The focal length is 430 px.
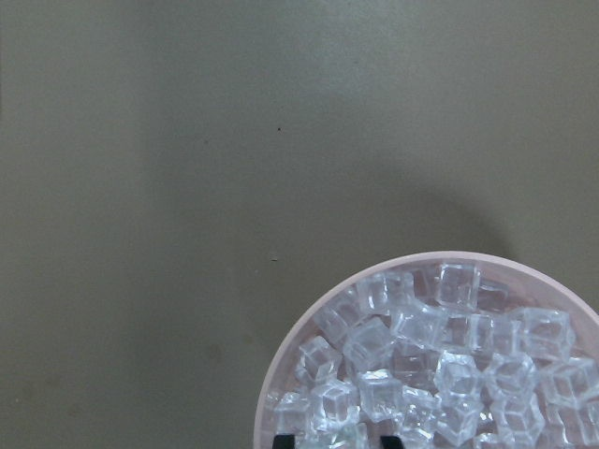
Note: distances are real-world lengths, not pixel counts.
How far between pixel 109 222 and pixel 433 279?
23.5cm

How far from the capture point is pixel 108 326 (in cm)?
32.7

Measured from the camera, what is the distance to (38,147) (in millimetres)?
326

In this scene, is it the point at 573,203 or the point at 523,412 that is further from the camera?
the point at 573,203

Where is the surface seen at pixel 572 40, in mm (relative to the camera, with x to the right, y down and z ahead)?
(195, -131, 309)

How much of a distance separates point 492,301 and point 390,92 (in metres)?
0.161

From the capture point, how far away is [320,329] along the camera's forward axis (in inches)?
10.08

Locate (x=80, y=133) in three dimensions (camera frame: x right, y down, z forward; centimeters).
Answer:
(-16.6, -6.8, 32.5)

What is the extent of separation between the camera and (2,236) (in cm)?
32.9

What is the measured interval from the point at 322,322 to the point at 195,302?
118mm

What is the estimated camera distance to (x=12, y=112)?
0.327 meters

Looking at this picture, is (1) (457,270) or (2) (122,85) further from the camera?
(2) (122,85)

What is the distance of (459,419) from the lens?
253 millimetres

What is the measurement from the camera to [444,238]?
31.6cm

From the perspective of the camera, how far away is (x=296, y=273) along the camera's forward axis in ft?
1.050

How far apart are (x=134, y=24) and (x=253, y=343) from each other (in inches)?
9.99

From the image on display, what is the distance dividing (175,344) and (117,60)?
0.713 feet

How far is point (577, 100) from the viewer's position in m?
0.310

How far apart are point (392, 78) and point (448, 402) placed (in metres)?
0.221

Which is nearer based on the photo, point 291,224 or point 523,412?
point 523,412

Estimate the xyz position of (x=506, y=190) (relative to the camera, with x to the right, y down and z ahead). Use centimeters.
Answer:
(14.9, -2.4, 31.3)
